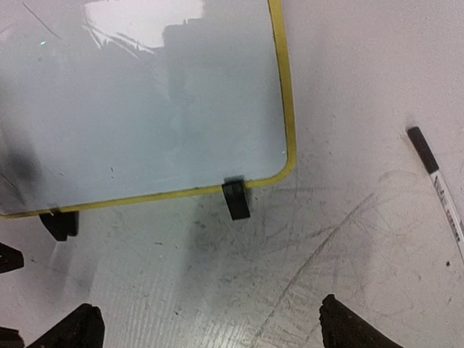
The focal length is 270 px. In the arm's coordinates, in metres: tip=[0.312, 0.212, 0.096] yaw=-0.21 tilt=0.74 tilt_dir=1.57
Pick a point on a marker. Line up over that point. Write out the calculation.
Marker: at (414, 133)
Going straight down, the gripper lands at: (237, 290)
Error right in the picture ≈ 0.160 m
Error up in the picture ≈ 0.116 m
Picture right, in the arm's axes = (cos(yaw), sin(yaw)) = (cos(-0.21), sin(-0.21)) = (0.978, -0.208)
Picture up, in the arm's axes = (-sin(yaw), cos(yaw)) = (0.208, 0.978)
Move = error right × picture right + error up × picture up = 0.160 × (0.978, -0.208) + 0.116 × (0.208, 0.978) = (0.181, 0.080) m
New position = tip + move = (0.312, 0.212) + (0.181, 0.080) = (0.493, 0.292) m
Distance to move = √(0.181² + 0.080²) = 0.198 m
Already lined up (within 0.02 m)? 0.198 ≥ 0.02, so no
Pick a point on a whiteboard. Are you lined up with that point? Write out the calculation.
Whiteboard: at (102, 103)
Going straight down, the gripper lands at: (237, 290)
Error right in the picture ≈ -0.066 m
Error up in the picture ≈ 0.110 m
Picture right, in the arm's axes = (cos(yaw), sin(yaw)) = (cos(-0.21), sin(-0.21)) = (0.978, -0.208)
Picture up, in the arm's axes = (-sin(yaw), cos(yaw)) = (0.208, 0.978)
Move = error right × picture right + error up × picture up = -0.066 × (0.978, -0.208) + 0.110 × (0.208, 0.978) = (-0.042, 0.121) m
New position = tip + move = (0.312, 0.212) + (-0.042, 0.121) = (0.270, 0.333) m
Distance to move = √((-0.042)² + 0.121²) = 0.128 m
Lined up (within 0.02 m)? 0.128 ≥ 0.02, so no
